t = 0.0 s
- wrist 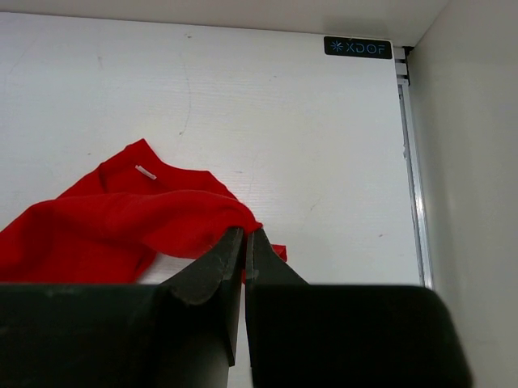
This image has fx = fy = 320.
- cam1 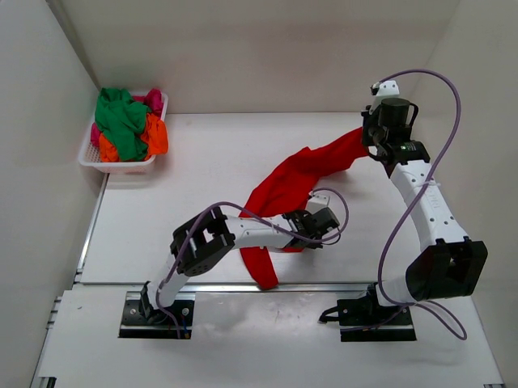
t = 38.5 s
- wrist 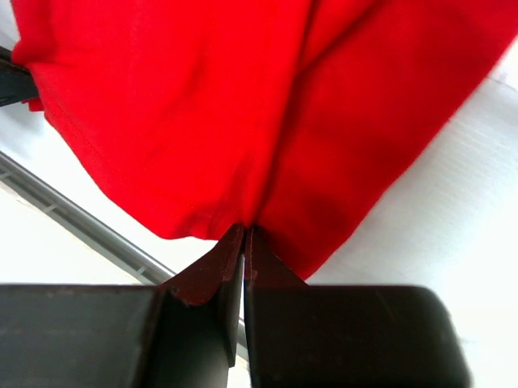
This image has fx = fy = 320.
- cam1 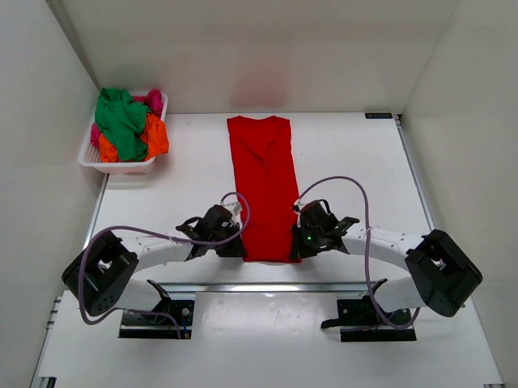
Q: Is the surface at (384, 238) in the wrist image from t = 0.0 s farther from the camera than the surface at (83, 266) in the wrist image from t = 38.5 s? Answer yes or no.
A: yes
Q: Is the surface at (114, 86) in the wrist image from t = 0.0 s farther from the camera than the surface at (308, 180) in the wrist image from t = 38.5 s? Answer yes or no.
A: yes
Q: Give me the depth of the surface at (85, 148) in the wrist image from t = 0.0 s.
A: ~42.4 cm
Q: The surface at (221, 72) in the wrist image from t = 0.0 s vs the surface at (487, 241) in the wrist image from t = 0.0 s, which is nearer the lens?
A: the surface at (487, 241) in the wrist image from t = 0.0 s
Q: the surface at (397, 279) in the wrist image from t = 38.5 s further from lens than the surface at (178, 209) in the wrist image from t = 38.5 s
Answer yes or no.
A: no
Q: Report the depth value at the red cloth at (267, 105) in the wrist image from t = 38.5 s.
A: ~11.8 cm
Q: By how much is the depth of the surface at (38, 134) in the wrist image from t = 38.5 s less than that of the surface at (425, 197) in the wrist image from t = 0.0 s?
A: 26.7 cm
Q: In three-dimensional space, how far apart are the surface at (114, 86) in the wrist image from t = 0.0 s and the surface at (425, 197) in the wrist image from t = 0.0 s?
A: ~48.2 cm
